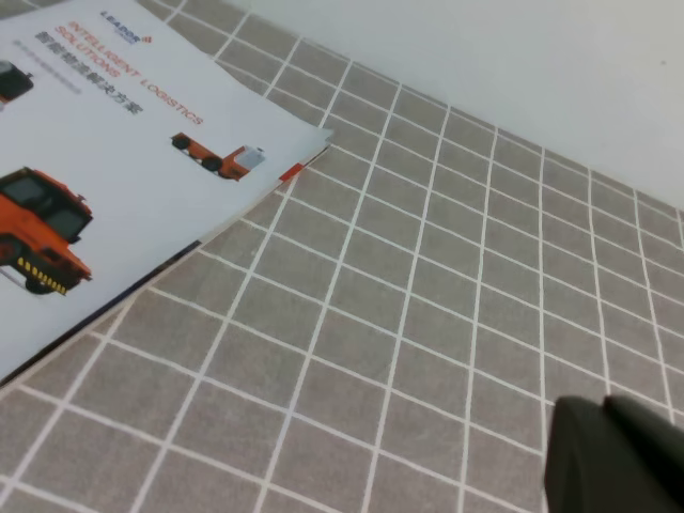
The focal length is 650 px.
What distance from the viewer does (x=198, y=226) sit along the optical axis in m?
0.379

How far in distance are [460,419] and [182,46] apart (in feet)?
1.099

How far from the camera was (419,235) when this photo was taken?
1.498 feet

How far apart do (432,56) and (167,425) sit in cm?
40.6

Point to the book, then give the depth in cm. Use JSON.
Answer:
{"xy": [119, 181], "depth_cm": 37.8}

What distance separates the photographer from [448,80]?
1.894 feet

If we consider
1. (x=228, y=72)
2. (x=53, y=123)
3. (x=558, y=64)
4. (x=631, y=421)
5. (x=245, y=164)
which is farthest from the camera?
(x=558, y=64)

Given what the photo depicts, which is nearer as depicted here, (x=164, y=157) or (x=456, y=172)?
(x=164, y=157)

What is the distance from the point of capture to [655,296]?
20.36 inches

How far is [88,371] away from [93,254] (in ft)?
0.224

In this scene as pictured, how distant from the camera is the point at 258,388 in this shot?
12.82 inches

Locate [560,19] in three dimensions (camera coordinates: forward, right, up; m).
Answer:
(0.518, 0.181, 0.202)

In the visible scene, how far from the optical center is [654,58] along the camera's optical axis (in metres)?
0.525

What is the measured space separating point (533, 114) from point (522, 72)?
44 millimetres

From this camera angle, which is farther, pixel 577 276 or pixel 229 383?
pixel 577 276

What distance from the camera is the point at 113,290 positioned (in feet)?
1.075

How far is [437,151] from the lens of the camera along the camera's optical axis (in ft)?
1.762

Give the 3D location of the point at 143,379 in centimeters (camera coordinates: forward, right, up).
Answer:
(30.5, -8.7, -4.9)
